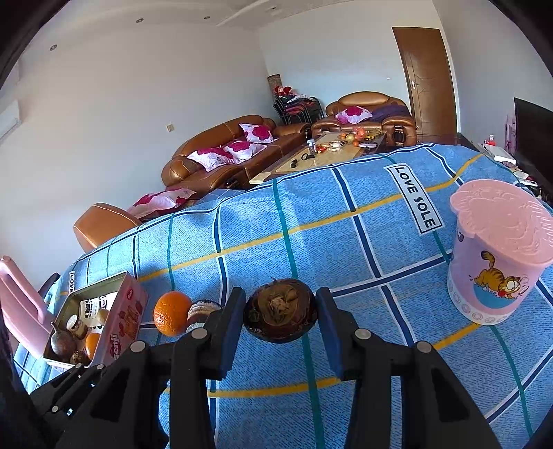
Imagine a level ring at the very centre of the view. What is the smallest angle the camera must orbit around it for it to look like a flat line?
34°

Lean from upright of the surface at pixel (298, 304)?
67°

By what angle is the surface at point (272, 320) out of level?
26°

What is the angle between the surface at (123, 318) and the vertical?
3°

